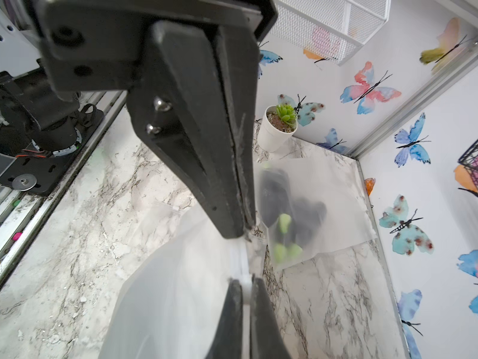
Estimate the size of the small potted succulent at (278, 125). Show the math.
True span ≈ 11.9 cm
Edges: (272, 151), (284, 104)
Span in the image = √((284 - 272)² + (151 - 104)²) = 49 px
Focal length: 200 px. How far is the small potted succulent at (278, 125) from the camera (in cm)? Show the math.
Distance from the camera = focal length × true span / span in the image = 200 × 11.9 / 49 = 48.6 cm
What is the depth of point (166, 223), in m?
0.380
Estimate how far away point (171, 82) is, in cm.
6.4
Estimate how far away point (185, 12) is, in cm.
6.6
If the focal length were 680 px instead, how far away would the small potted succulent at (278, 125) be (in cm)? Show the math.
Distance from the camera = focal length × true span / span in the image = 680 × 11.9 / 49 = 165.1 cm
